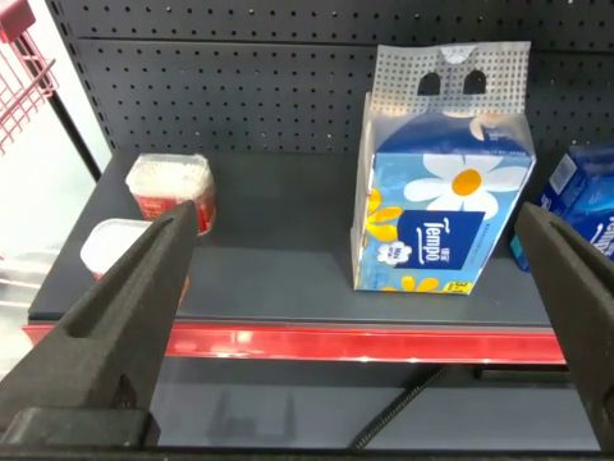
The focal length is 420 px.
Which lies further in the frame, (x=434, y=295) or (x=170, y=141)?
(x=170, y=141)

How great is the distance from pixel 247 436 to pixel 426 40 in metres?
0.710

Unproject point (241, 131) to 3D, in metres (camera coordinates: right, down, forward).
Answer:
(-0.097, -0.147, 0.624)

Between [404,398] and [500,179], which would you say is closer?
[500,179]

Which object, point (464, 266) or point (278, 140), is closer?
point (464, 266)

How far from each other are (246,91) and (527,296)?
0.440 metres

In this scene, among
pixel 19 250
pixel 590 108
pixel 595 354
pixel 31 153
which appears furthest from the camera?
pixel 31 153

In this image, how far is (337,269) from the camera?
495 mm

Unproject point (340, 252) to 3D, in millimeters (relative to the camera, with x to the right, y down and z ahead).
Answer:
(41, 27, 510)

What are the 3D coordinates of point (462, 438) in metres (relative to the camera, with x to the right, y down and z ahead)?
(0.283, 0.379, 0.750)

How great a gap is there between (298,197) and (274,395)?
1.419ft

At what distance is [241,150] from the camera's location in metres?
0.645

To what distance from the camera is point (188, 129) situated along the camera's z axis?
2.064ft

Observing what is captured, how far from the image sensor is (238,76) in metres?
0.563

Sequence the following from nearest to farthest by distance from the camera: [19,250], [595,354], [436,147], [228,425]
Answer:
1. [595,354]
2. [436,147]
3. [228,425]
4. [19,250]

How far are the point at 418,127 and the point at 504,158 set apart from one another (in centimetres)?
7.1

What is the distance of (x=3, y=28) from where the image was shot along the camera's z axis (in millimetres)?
486

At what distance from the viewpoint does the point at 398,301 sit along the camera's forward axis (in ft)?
1.519

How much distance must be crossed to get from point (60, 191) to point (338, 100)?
1.061 meters

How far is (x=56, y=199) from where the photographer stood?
127.1 centimetres

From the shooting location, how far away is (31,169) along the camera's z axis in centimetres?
136.0

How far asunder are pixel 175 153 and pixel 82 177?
831 millimetres

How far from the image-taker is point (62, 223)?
1.216 m
